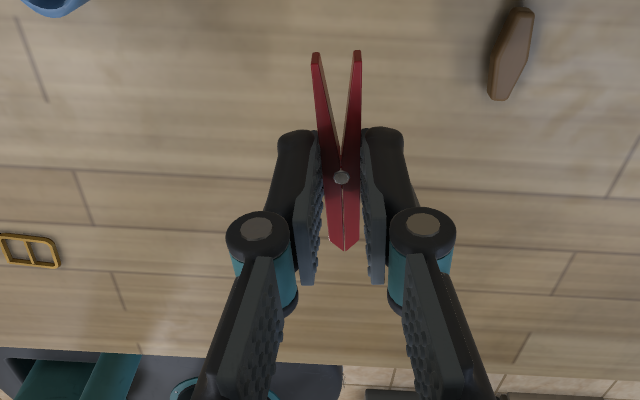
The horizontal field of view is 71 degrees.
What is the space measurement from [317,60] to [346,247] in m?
0.070

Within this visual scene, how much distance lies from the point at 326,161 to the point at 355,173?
0.010 m

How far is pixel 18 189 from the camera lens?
262 millimetres

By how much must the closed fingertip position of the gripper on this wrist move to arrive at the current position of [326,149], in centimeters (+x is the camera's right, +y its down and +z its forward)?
(-0.4, -1.2, 0.1)

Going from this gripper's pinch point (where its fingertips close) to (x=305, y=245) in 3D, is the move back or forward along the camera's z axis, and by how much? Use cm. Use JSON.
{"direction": "back", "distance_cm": 2.5}

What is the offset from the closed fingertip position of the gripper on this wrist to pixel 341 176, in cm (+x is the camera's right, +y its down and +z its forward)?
(0.0, -0.4, 0.7)

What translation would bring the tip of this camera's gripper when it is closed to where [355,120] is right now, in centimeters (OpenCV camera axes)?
(0.4, -1.9, -0.5)

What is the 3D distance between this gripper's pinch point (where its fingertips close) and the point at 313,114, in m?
0.097

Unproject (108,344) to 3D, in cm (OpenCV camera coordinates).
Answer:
(-17.0, 11.6, 36.0)

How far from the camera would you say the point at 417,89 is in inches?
8.42

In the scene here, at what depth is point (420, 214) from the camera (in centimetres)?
10.3

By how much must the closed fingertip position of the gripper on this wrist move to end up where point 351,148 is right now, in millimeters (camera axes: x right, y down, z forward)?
(3, -12, 1)

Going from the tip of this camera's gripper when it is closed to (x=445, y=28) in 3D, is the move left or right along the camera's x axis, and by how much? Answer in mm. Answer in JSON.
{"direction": "right", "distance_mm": 49}

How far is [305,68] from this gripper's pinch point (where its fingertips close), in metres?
0.094

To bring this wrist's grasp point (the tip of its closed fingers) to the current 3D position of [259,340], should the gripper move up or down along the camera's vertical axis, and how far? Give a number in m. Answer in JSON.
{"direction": "down", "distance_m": 0.032}

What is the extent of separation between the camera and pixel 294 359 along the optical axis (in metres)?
0.363

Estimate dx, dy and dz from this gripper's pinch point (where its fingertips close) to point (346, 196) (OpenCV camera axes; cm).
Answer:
(0.2, 0.3, 1.2)

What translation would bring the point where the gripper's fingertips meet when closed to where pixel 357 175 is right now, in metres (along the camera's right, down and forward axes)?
(0.006, -0.004, 0.007)

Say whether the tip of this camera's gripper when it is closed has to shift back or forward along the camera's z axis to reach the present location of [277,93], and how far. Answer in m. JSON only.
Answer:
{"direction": "forward", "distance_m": 0.082}
